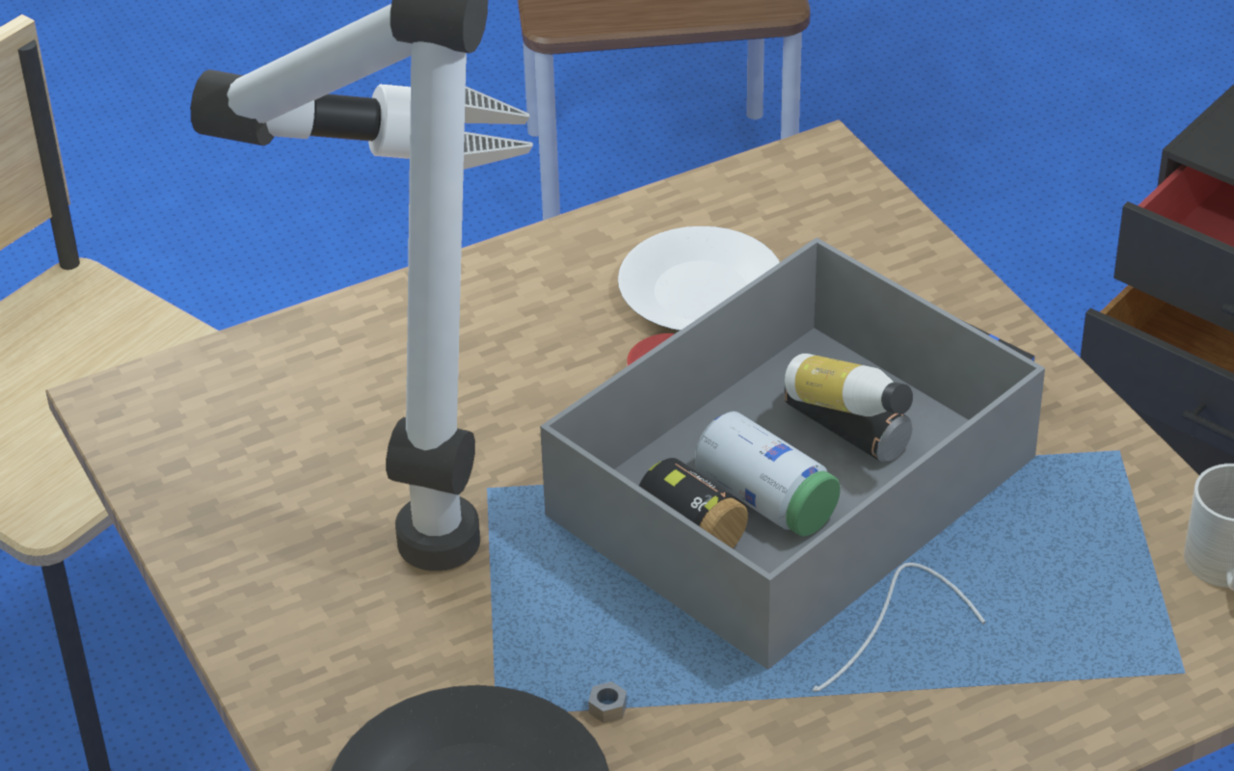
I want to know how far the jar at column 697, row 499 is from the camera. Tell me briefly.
It's roughly 8.5 ft from the lens.
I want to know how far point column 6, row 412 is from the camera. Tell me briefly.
It's roughly 11.3 ft from the lens.
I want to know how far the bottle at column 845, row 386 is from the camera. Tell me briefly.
It's roughly 8.7 ft from the lens.
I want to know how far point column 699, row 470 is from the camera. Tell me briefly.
It's roughly 8.8 ft from the lens.
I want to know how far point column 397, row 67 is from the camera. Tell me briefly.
It's roughly 15.8 ft from the lens.
